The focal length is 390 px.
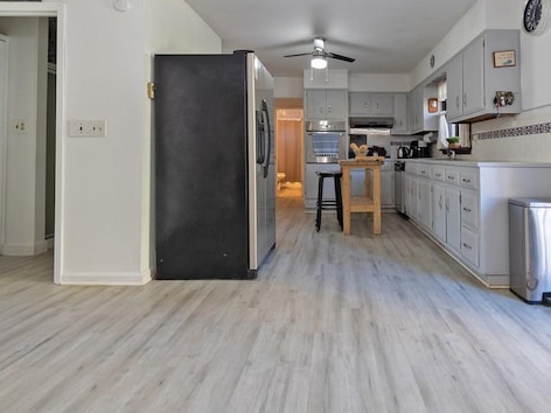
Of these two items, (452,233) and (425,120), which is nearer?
(452,233)

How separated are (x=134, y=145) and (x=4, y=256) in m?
2.19

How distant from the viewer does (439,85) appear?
18.6 ft

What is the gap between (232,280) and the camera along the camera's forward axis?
3049 mm

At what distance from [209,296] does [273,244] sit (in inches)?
55.2

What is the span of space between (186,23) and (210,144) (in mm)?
1573

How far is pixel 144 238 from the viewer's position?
3029 mm

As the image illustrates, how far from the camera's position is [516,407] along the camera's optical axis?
52.6 inches

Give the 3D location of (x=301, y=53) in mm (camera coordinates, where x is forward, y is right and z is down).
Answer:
(5609, 391, -2249)

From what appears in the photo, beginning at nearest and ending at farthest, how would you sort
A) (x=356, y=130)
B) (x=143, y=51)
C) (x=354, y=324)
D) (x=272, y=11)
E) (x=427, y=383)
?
(x=427, y=383), (x=354, y=324), (x=143, y=51), (x=272, y=11), (x=356, y=130)

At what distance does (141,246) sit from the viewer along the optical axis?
9.87ft

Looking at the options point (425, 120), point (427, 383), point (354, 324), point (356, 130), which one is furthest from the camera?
point (356, 130)

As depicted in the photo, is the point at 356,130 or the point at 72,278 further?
the point at 356,130

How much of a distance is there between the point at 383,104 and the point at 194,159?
4.99 m

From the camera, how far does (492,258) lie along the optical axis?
8.90 feet

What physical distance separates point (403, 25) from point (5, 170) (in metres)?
4.55

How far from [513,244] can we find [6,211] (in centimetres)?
460

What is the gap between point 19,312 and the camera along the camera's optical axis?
2482 mm

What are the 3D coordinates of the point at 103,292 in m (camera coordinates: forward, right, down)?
(2.84, -1.20, 0.60)

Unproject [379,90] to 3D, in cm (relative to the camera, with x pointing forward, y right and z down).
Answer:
(702, 194, -216)

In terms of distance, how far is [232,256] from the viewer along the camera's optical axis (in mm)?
3064

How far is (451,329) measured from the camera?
202cm
